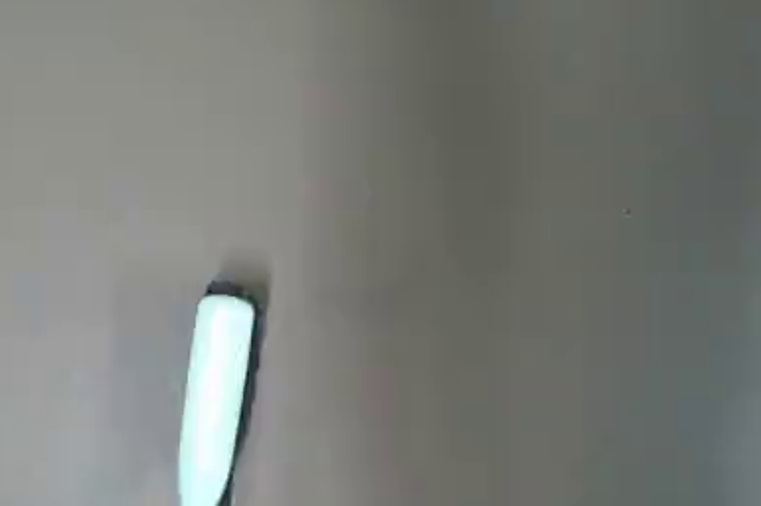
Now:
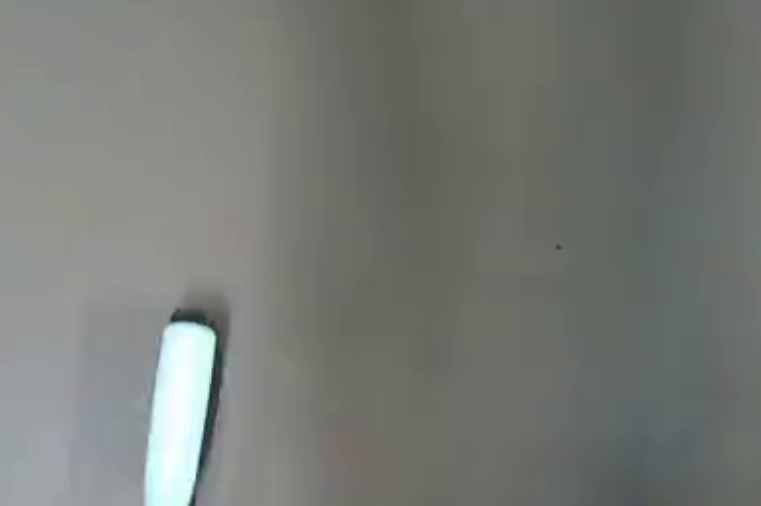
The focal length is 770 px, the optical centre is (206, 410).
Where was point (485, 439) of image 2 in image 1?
[542, 422]
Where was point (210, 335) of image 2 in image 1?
[248, 308]
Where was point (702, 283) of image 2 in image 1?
out of view
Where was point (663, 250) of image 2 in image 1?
[746, 215]
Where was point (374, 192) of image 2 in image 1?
[425, 155]
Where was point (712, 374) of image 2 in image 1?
out of view
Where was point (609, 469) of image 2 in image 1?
[679, 455]
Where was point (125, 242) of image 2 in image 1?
[158, 211]
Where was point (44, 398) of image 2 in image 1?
[74, 375]
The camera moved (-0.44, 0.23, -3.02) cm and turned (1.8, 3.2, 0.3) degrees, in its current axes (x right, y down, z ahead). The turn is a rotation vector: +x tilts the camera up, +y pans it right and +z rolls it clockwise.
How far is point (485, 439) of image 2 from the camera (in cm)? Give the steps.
Match in image 1: (542, 422)
Lens distortion: small
With the camera's turn undone = (542, 422) rotated by (-1.8, -3.2, -0.3) degrees = (492, 444)
Shift in x = 492 - 485 = 7 px, too small to triangulate
Depth ~ 61.0 cm
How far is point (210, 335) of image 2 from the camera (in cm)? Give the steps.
Match in image 1: (248, 308)
Lens distortion: small
With the camera's turn undone = (248, 308) rotated by (-1.8, -3.2, -0.3) degrees = (204, 333)
Shift in x = 204 - 210 = -6 px, too small to triangulate
Depth ~ 55.7 cm
